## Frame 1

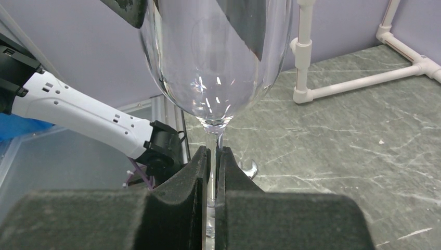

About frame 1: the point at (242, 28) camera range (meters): 0.09
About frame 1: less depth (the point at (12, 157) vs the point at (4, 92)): point at (4, 92)
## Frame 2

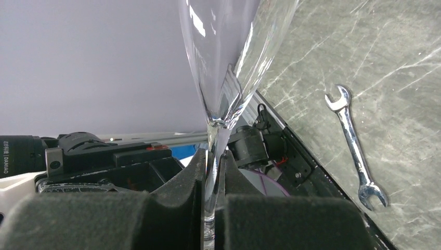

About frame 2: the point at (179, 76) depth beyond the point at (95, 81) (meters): 0.09
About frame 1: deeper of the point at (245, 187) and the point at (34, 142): point at (34, 142)
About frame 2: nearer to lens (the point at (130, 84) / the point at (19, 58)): point at (19, 58)
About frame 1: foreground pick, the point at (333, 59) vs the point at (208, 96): point at (208, 96)
